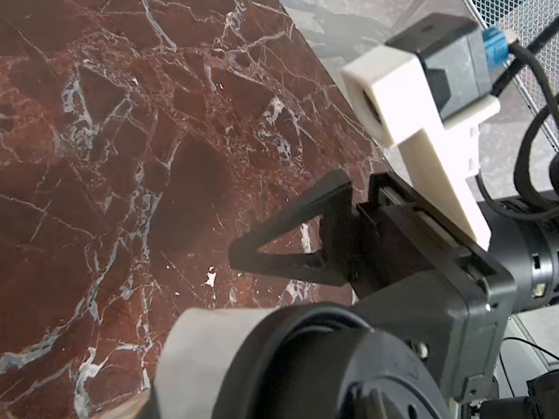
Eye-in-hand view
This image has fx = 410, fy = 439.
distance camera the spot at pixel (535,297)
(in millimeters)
About 202 millimeters from the camera.
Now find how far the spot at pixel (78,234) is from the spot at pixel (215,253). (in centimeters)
They're about 11 centimeters apart.
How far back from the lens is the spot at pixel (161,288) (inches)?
Roughly 11 inches.
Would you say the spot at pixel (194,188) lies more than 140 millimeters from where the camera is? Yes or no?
Yes
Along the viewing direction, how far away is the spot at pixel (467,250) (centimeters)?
The camera is 18 centimeters from the spot at pixel (467,250).
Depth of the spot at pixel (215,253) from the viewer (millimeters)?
Around 329 millimeters.
